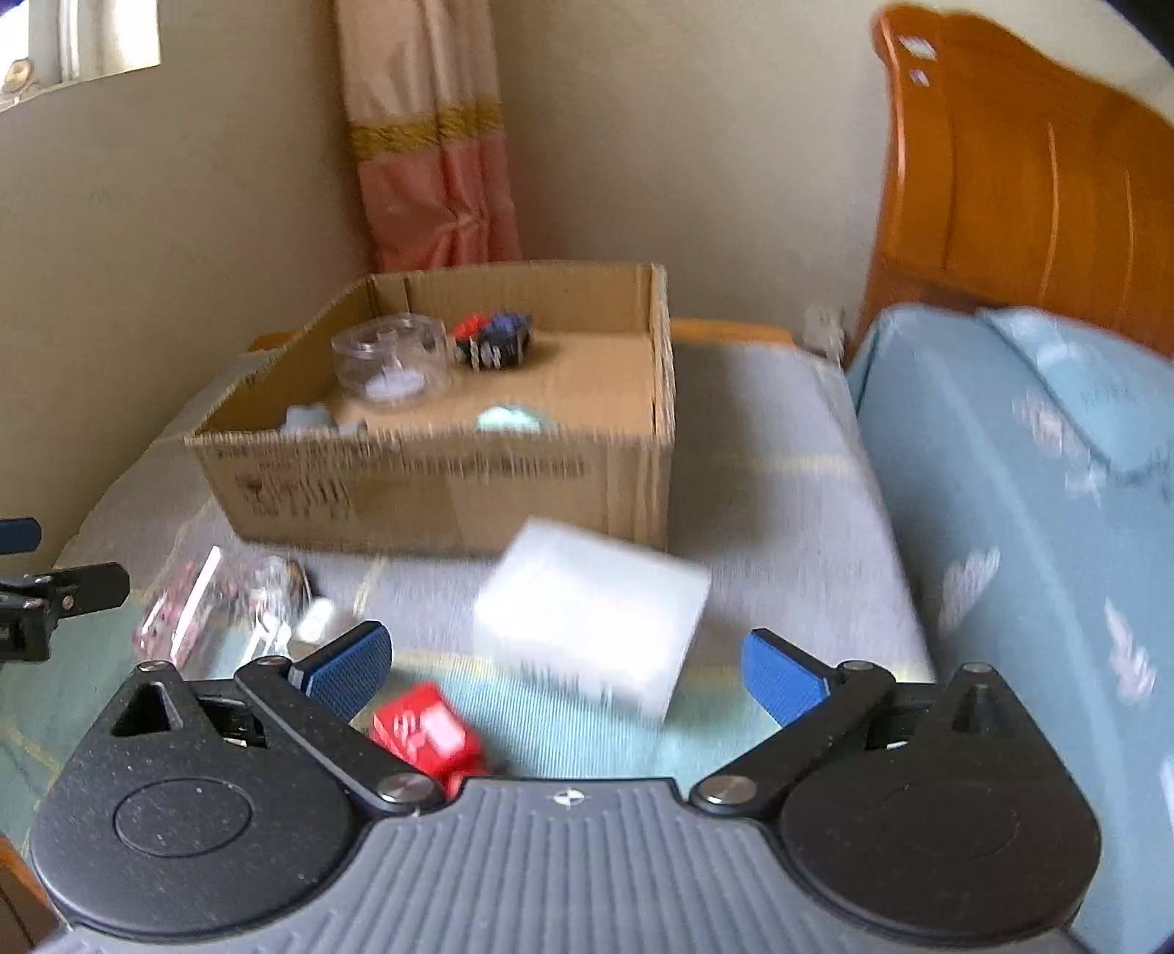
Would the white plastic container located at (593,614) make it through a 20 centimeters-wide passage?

Yes

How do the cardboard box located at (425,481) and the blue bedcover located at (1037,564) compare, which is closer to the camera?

The cardboard box

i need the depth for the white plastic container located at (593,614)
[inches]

Roughly 8.1 inches

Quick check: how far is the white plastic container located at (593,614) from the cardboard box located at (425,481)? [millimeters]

Roughly 99 millimeters

